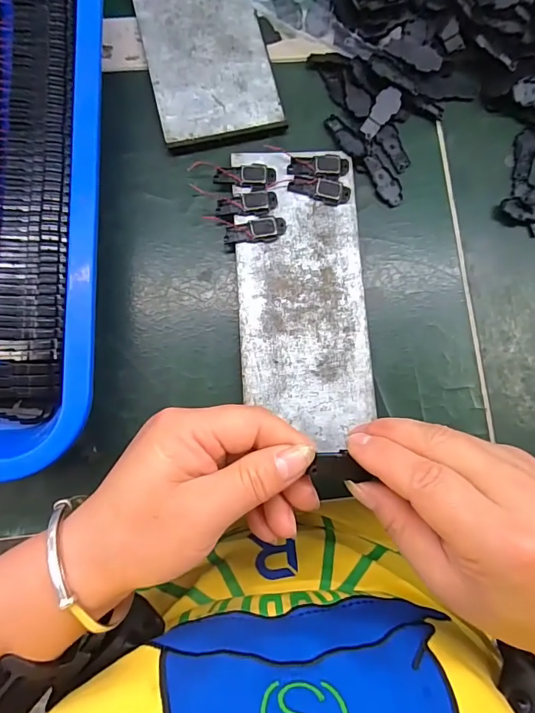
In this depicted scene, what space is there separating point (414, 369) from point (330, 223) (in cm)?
10.7

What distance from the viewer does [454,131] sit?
30.7cm

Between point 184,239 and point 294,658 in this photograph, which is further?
point 184,239

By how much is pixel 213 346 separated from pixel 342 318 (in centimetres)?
8.2

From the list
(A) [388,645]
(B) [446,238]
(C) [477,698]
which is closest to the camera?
(C) [477,698]

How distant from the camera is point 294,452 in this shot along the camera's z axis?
20.0cm

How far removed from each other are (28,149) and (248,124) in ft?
0.451

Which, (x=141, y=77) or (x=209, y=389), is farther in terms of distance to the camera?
(x=141, y=77)

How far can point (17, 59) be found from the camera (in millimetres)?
279

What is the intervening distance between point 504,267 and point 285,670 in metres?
0.270

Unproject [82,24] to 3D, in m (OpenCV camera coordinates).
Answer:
(-0.105, -0.189, 0.253)

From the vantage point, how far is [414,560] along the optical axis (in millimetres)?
198

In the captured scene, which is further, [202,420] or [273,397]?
[273,397]

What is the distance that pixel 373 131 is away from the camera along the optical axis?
29.7 centimetres

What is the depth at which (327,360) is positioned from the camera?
0.269 meters

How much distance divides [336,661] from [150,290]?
0.225 m

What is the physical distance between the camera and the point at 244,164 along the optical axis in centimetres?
28.8

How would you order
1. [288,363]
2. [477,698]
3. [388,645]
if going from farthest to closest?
[288,363] → [388,645] → [477,698]

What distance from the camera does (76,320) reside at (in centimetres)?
23.0

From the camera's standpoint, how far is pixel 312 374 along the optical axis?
268 millimetres

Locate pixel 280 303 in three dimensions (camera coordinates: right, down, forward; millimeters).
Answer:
(8, -33, 274)

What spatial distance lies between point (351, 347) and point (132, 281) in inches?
5.64

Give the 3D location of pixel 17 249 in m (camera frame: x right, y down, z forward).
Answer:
(-0.147, -0.063, 0.259)
